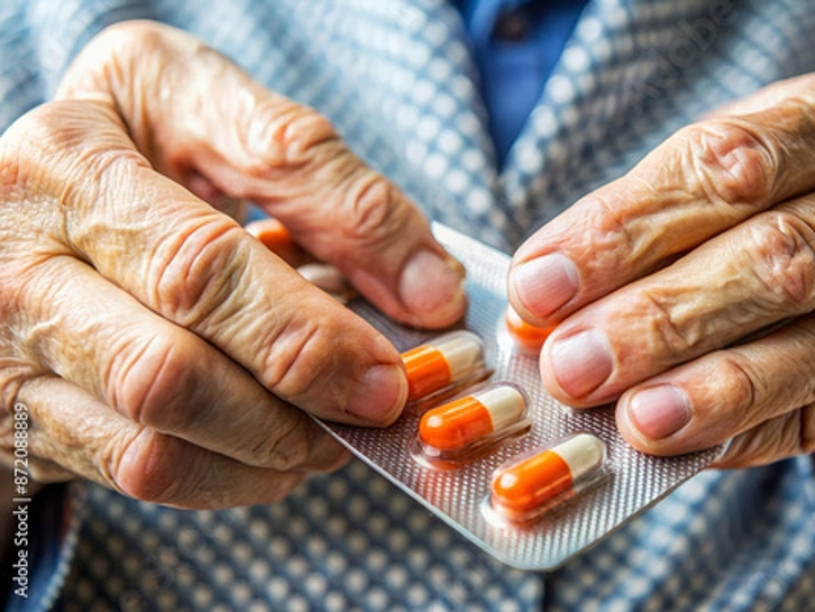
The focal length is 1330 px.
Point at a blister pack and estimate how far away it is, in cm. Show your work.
Position in the image: (505, 435)
Opposite edges: (356, 301), (609, 533)
Size in the image = sqrt((609 - 356)^2 + (533 - 301)^2) = 343 px
Physical size: about 5.7 cm
Depth = focal length * physical size / size in the image = 1330 * 5.7 / 343 = 22.1 cm
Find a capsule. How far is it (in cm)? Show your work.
Position in the image: (547, 476)
Opposite edges: (495, 505), (603, 444)
Size in the image = sqrt((603 - 495)^2 + (505 - 444)^2) = 124 px
Physical size: about 2.0 cm
Depth = focal length * physical size / size in the image = 1330 * 2.0 / 124 = 21.5 cm
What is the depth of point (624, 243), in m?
0.222
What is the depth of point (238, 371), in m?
0.219
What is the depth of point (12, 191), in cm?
22.8
